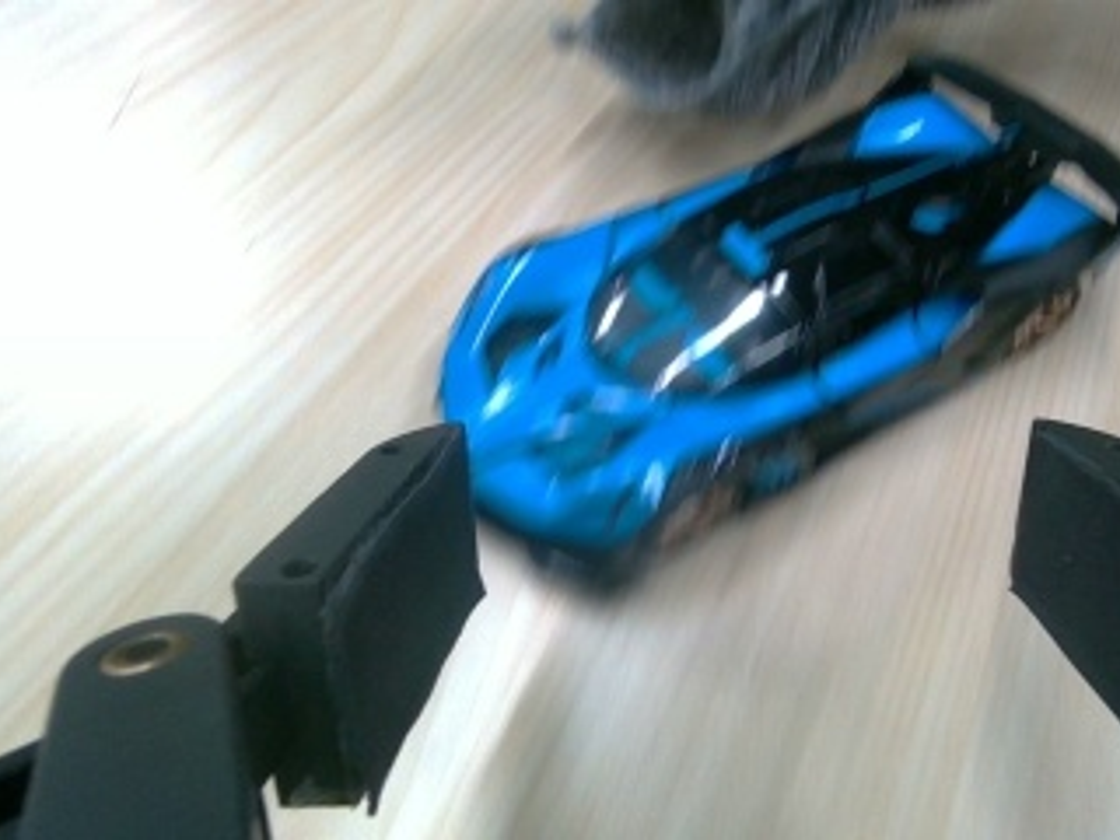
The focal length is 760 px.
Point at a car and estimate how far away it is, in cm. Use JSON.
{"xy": [694, 341], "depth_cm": 13.8}
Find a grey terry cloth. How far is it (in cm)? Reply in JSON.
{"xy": [729, 57], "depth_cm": 18.5}
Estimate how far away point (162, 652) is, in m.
0.063
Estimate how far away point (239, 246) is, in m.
0.184
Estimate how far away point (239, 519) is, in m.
0.144
